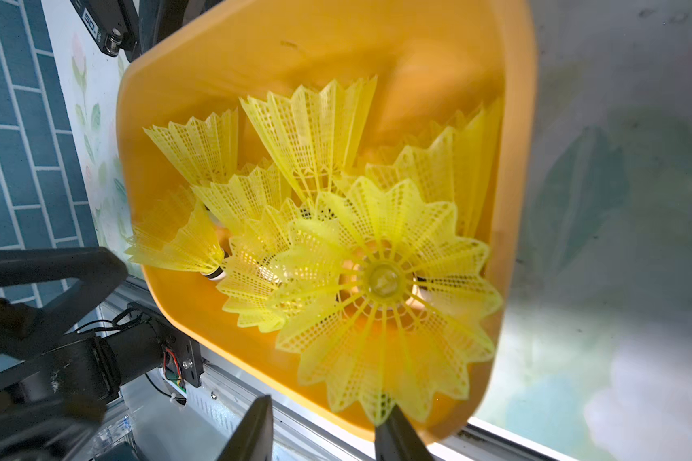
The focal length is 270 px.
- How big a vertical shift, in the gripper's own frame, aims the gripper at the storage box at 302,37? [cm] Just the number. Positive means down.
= -11.2
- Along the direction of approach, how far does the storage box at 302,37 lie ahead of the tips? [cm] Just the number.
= 8.4
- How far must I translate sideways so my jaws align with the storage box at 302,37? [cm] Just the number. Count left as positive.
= +0.6
